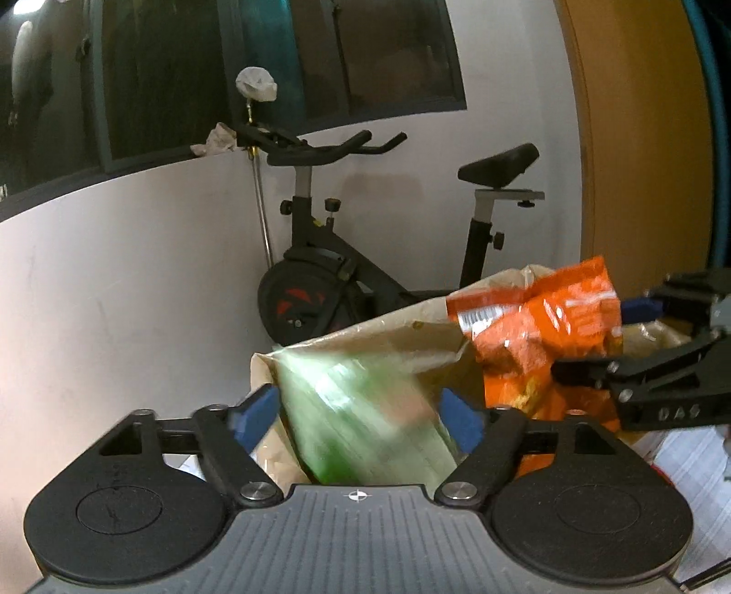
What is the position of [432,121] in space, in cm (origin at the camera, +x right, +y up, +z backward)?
(22.7, 69.6, -117.2)

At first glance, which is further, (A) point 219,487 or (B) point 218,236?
(B) point 218,236

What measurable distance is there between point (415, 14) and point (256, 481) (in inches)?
63.79

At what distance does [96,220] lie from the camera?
0.72 metres

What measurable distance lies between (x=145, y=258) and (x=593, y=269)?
112.8 centimetres

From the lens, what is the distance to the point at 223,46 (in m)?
1.22

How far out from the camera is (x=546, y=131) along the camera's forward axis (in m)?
1.04

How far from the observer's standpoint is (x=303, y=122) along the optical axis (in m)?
1.49

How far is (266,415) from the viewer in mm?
113

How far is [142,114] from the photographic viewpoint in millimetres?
913

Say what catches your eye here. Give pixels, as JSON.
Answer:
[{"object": "paper bag", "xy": [393, 338]}, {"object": "green bag", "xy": [361, 421]}]

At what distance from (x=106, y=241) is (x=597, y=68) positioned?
1.28 meters

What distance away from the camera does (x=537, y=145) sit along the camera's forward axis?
1.07 m

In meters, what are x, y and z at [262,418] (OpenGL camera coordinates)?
(-0.038, -0.039, -0.109)

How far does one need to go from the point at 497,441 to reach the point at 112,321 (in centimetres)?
105.5

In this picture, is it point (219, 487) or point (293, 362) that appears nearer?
point (219, 487)

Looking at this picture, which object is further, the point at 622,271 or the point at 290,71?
the point at 290,71

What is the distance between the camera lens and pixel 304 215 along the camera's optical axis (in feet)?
4.04
